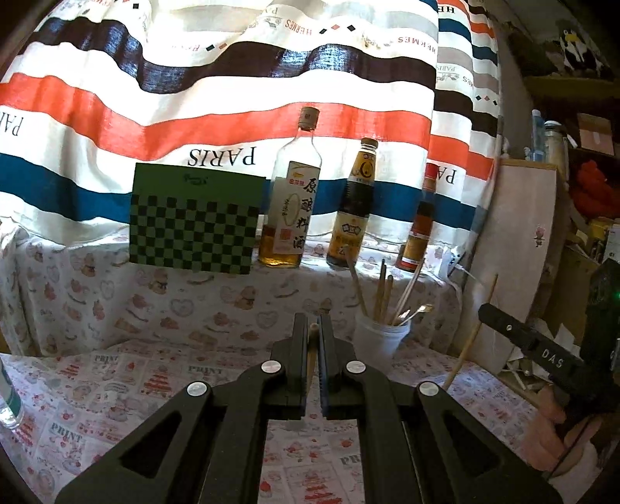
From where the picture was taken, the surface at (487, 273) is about 0.46 m away.
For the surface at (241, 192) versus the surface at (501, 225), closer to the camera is the surface at (241, 192).
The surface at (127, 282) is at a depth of 0.27 m.
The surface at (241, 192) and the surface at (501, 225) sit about 0.56 m from each other.
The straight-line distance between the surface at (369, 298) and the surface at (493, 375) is 0.38 m.
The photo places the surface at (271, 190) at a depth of 0.35 m.
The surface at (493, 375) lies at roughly 0.38 m from the camera.
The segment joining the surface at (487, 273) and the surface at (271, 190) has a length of 0.52 m.
